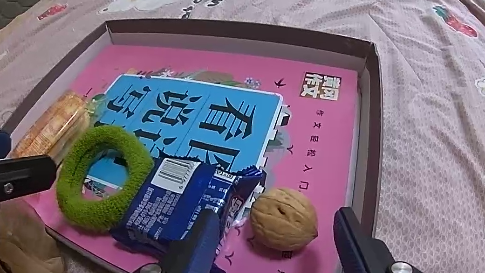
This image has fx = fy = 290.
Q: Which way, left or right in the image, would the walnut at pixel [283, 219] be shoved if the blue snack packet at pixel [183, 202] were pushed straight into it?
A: right
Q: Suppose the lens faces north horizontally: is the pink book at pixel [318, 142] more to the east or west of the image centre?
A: east
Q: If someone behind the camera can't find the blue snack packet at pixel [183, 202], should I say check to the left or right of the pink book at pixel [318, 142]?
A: left
